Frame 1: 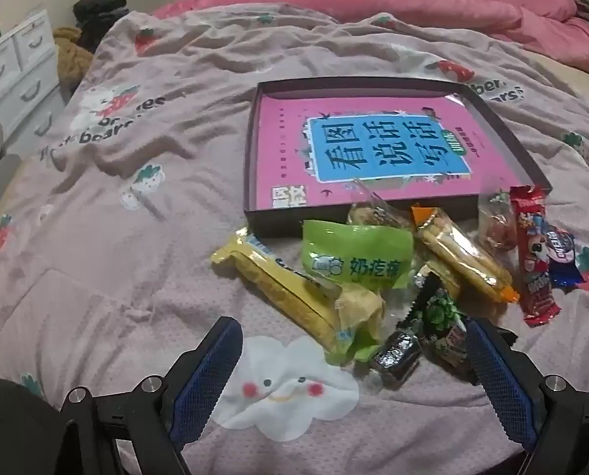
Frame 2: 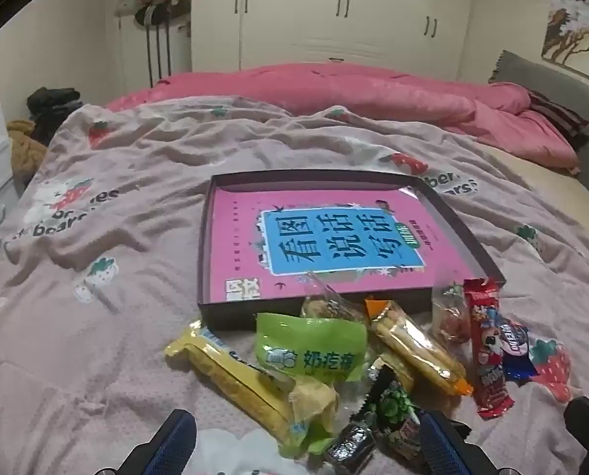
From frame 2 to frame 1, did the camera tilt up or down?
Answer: Down.
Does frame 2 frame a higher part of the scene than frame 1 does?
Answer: Yes.
